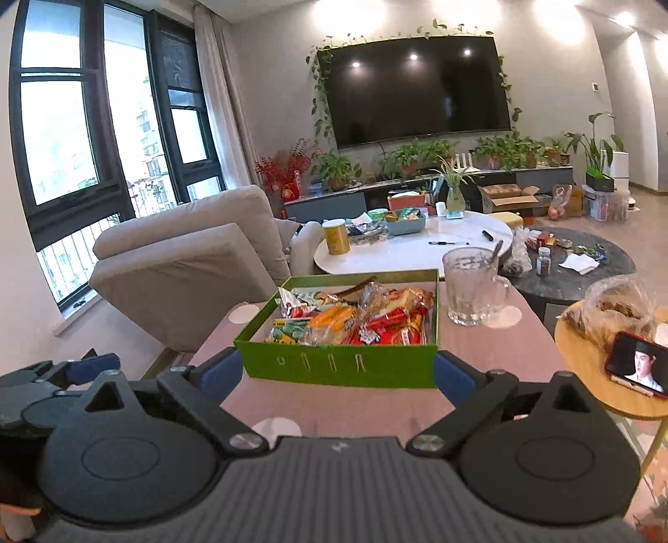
[INFO] the point at (270, 73) farther than the point at (91, 188) by (m): 1.22
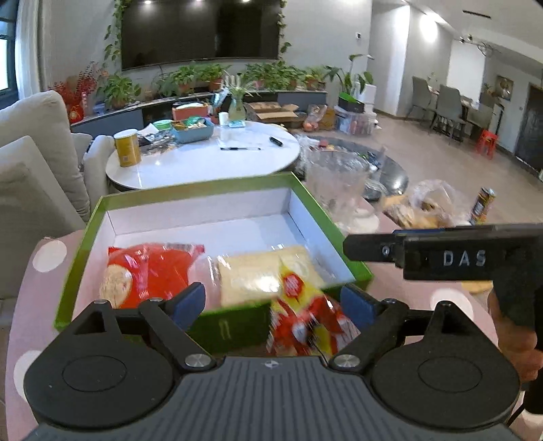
[INFO] the point at (325, 190) farther than the point at (169, 320) by (m): 0.24
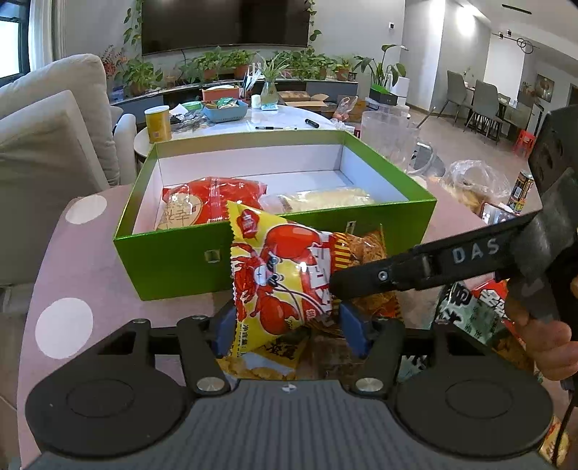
[INFO] the point at (243, 257) farther than the point at (437, 273) by (m): 0.03
